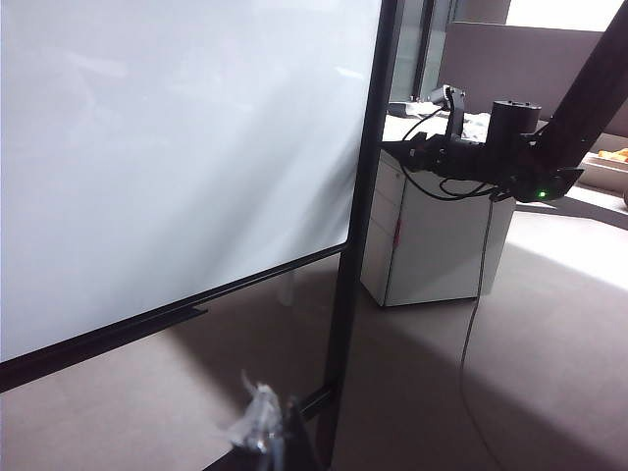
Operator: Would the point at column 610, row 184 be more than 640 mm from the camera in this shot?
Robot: yes
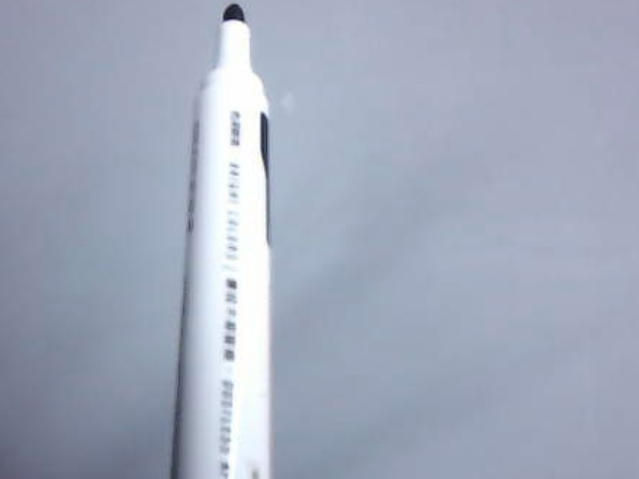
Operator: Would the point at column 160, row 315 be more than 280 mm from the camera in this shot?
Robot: yes
